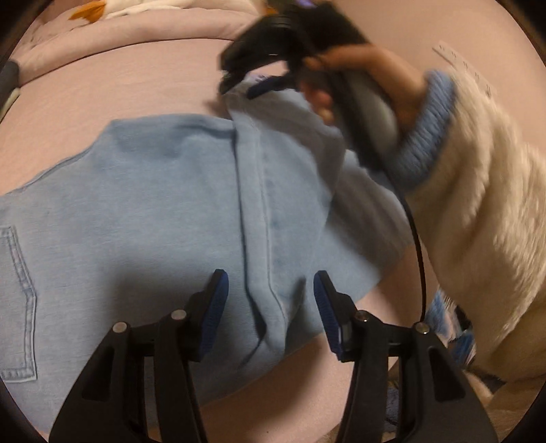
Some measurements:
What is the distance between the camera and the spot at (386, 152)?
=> about 11.3 centimeters
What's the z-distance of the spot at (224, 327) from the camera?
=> about 10.8 centimeters
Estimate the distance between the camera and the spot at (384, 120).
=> about 10.7 centimeters
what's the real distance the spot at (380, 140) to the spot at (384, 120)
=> about 1.4 centimeters
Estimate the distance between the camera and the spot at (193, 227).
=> about 12.6 centimeters
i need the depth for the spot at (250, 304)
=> about 12.0 centimeters
